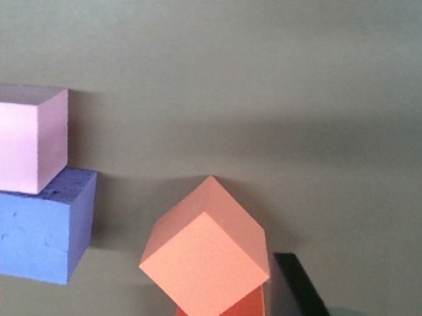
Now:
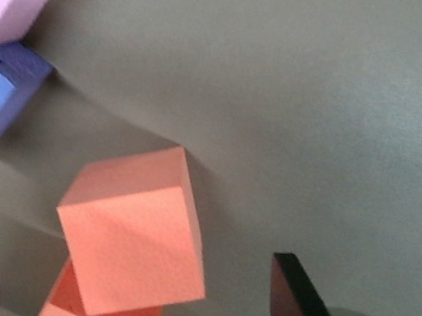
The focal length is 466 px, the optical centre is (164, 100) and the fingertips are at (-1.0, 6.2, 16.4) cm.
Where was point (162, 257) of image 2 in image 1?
[223, 264]
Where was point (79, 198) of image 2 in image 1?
[151, 251]
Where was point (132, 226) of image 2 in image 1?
[190, 253]
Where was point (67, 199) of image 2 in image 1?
[145, 255]
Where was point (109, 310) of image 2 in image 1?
out of view
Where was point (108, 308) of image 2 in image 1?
out of view
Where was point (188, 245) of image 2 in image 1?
[235, 247]
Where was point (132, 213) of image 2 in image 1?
[185, 244]
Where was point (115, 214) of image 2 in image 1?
[176, 251]
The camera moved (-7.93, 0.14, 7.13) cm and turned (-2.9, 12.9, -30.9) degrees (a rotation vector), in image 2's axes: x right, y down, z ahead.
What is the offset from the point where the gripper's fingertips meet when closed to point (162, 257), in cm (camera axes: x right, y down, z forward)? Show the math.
Same point in image 1: (223, 264)
Lens distortion: small
Corrected for the turn = (223, 264) rotated by (2.9, -12.9, 30.9) degrees = (36, 221)
Shift in x = 36 − 162 = -126 px
Pixels from centre = 36 − 164 = -128 px
Depth = (focal length × move right − pixels from centre × move ahead) ÷ shift = (466 × (-7.93) − (-128) × 7.13) ÷ (-126) = (-3695.38 − (-912.64)) ÷ (-126) = -2782.74 ÷ (-126) = 22.1 cm
Right of the camera = (x − centre x) × depth ÷ focal length = (162 − 164) × 22.1 ÷ 466 = -0.1 cm
Down from the camera = (y − centre y) × depth ÷ focal length = (257 − 100) × 22.1 ÷ 466 = 7.4 cm
From the fingertips = (right, down, depth) − fingertips = (-0.1, 7.4, 22.1) − (-1.0, 6.2, 16.4) = (0.9, 1.2, 5.7) cm
Between the fingers? no
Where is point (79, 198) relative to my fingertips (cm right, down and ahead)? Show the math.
Same point in image 1: (151, 251)
Lens distortion: small
Corrected for the turn = (151, 251) rotated by (2.9, -12.9, 30.9) degrees = (-24, 176)
Shift in x = -24 − 79 = -103 px
Pixels from centre = -24 − 164 = -188 px
Depth = (focal length × move right − pixels from centre × move ahead) ÷ shift = (466 × (-7.93) − (-188) × 7.13) ÷ (-103) = (-3695.38 − (-1340.44)) ÷ (-103) = -2354.94 ÷ (-103) = 22.9 cm
Right of the camera = (x − centre x) × depth ÷ focal length = (79 − 164) × 22.9 ÷ 466 = -4.2 cm
Down from the camera = (y − centre y) × depth ÷ focal length = (198 − 100) × 22.9 ÷ 466 = 4.8 cm
From the fingertips = (right, down, depth) − fingertips = (-4.2, 4.8, 22.9) − (-1.0, 6.2, 16.4) = (-3.2, -1.4, 6.5) cm
Between the fingers? no
